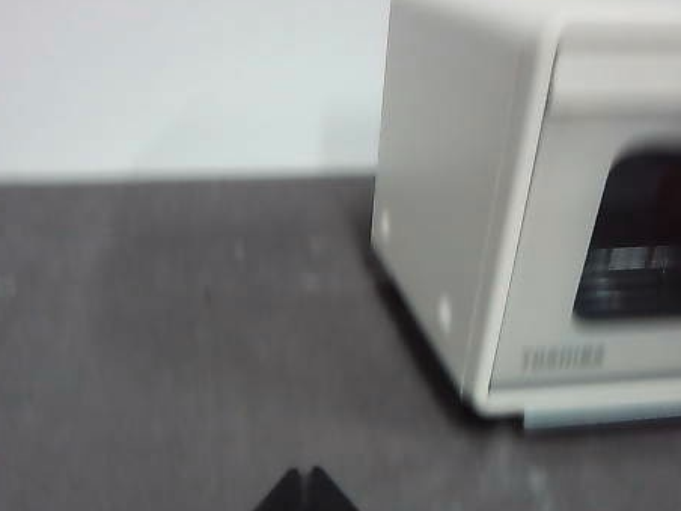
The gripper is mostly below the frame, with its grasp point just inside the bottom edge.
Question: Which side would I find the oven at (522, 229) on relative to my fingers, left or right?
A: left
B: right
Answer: B: right

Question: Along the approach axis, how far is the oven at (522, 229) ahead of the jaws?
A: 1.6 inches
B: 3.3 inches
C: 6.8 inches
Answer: C: 6.8 inches

